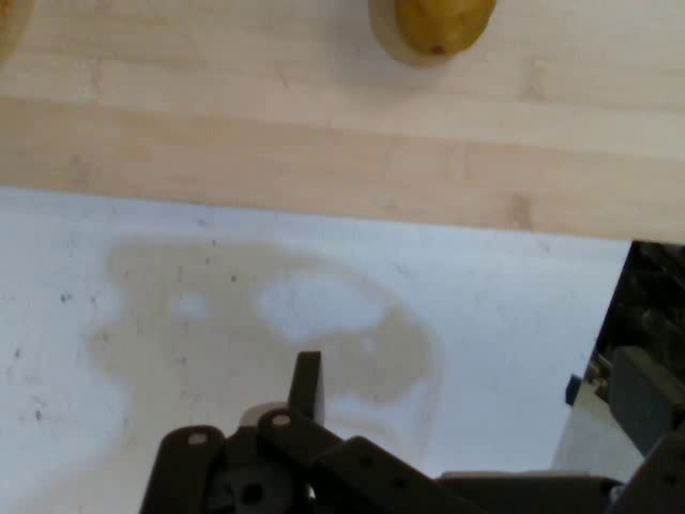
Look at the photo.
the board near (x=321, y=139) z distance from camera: 355 mm
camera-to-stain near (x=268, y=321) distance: 373 mm
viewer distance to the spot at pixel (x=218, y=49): 349 mm
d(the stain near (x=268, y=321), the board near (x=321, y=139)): 108 mm
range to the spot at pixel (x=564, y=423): 387 mm
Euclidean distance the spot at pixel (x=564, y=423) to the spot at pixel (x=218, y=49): 291 mm
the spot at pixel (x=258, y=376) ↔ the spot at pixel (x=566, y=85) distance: 237 mm
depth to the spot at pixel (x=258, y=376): 374 mm
